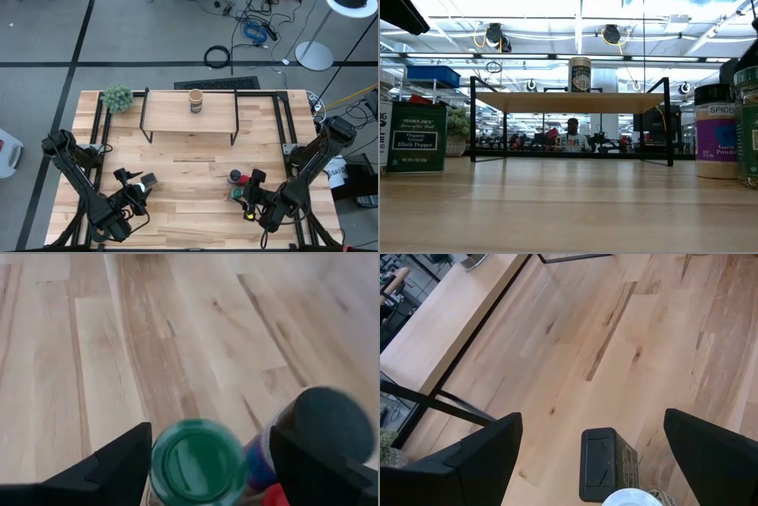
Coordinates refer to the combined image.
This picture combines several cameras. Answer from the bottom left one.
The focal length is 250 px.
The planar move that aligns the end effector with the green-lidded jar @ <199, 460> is 0.5 cm to the left and 1.2 cm down.
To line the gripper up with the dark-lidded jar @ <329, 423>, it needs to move 6.1 cm to the right.
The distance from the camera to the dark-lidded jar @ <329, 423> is 12.4 cm.
